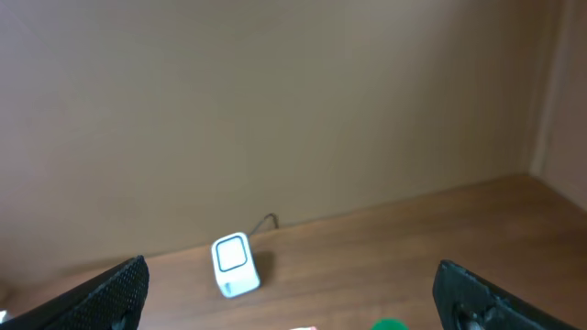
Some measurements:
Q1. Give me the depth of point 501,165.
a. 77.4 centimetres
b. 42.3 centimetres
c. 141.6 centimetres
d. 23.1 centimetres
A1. a

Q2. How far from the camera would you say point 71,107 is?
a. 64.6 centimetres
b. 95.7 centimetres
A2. a

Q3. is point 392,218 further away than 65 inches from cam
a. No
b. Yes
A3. a

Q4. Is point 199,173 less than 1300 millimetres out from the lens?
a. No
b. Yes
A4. b

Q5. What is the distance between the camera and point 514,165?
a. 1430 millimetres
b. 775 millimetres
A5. b

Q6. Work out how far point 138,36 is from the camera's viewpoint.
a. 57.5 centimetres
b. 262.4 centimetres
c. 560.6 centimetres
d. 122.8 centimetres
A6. a

